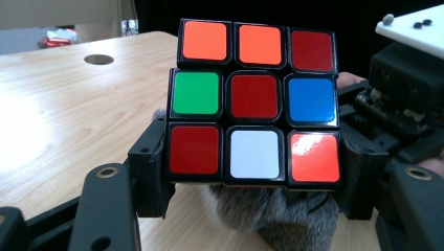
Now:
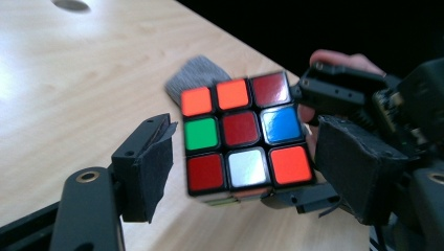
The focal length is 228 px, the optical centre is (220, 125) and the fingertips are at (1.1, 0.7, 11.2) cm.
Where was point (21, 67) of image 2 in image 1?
[64, 116]
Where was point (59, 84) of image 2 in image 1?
[94, 126]
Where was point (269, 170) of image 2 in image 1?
[285, 163]
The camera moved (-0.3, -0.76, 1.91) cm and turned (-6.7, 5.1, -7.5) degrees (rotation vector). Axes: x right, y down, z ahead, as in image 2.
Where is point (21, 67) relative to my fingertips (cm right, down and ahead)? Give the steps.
In image 1: (64, 116)
Lens distortion: small
Corrected for the turn = (64, 116) rotated by (6.7, -5.1, 7.5) degrees = (34, 64)
Parallax in x = 34 - 21 = 13 px
Pixels from centre = 34 - 220 = -186 px
Depth = (focal length · move right - pixels from centre · move ahead) / parallax = (228 · (-0.3) - (-186) · 1.91) / 13 = (-68.4 - (-355.26)) / 13 = 286.86 / 13 = 22.1 cm
Right of the camera ≈ -19.6 cm
Down from the camera ≈ -5.7 cm
From the fingertips = (right, down, depth) - fingertips = (-19.6, -5.7, 22.1) - (1.1, 0.7, 11.2) = (-20.7, -6.4, 10.9) cm
If I closed now, would that point be between the fingertips? no
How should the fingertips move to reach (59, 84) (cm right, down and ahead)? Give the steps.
In image 1: (94, 126)
Lens distortion: small
Corrected for the turn = (94, 126) rotated by (6.7, -5.1, 7.5) degrees = (67, 80)
Parallax in x = 67 - 59 = 8 px, too small to triangulate
Estimated depth ≈ 23.3 cm
Right of the camera ≈ -16.7 cm
Down from the camera ≈ -4.2 cm
From the fingertips = (right, down, depth) - fingertips = (-16.7, -4.2, 23.3) - (1.1, 0.7, 11.2) = (-17.8, -4.9, 12.1) cm
If I closed now, would that point be between the fingertips? no
